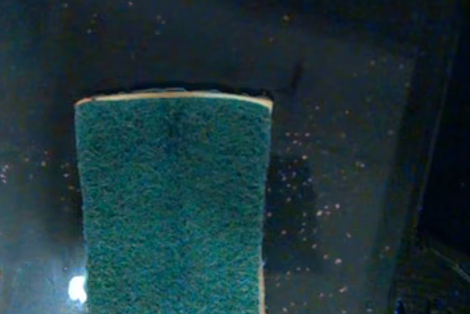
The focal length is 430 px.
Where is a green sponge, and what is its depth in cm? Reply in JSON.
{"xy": [172, 213], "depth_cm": 12.8}
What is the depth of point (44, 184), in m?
0.141
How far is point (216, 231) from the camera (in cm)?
12.9
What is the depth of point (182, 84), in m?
0.142
